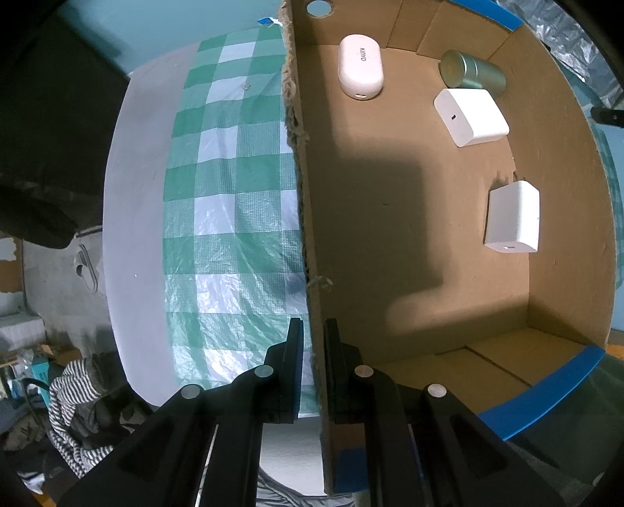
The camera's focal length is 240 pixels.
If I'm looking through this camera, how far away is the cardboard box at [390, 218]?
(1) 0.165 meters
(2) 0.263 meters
(1)
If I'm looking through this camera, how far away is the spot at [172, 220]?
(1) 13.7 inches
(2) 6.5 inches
(2)
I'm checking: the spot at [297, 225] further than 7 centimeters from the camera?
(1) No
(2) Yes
(2)
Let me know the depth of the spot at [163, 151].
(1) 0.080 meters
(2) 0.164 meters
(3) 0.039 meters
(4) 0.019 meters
(2)
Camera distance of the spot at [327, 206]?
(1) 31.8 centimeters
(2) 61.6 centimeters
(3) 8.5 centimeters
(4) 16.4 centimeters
(4)
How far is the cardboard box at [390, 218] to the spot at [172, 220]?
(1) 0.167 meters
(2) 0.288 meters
(1)
